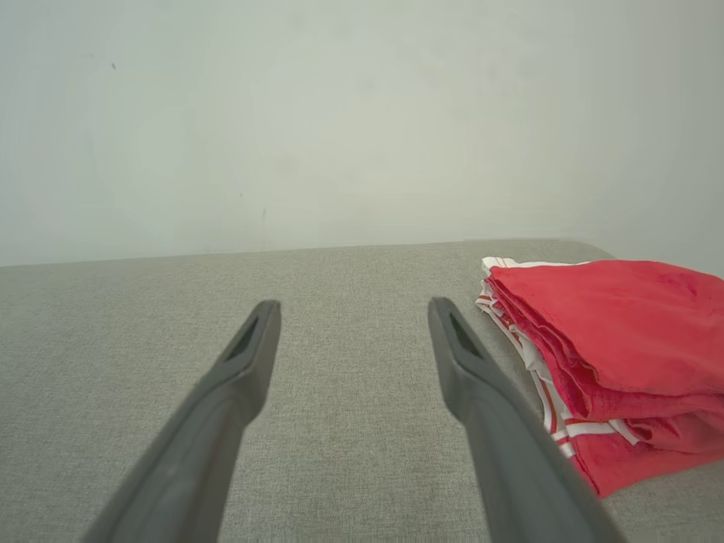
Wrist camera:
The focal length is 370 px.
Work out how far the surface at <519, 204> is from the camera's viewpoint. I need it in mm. Its depth is about 664 millimetres.
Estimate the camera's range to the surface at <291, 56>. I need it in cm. Maybe 56.2 centimetres.
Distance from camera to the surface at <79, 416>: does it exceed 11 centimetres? Yes
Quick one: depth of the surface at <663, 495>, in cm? About 19.6 centimetres.
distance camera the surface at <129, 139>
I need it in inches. Estimated at 24.0 inches.
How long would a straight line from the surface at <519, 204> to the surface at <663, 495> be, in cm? The distance is about 54.1 centimetres.
